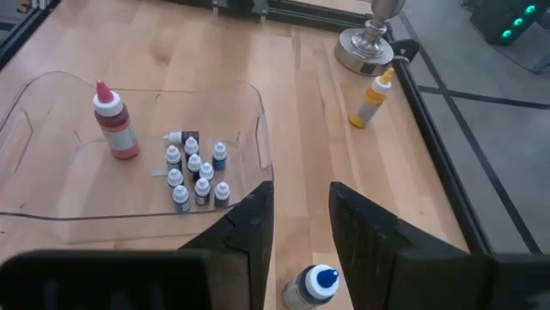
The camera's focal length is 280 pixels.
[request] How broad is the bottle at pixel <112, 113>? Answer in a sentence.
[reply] I'd estimate 33 mm.
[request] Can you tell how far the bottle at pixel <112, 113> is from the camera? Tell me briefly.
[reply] Roughly 306 mm.
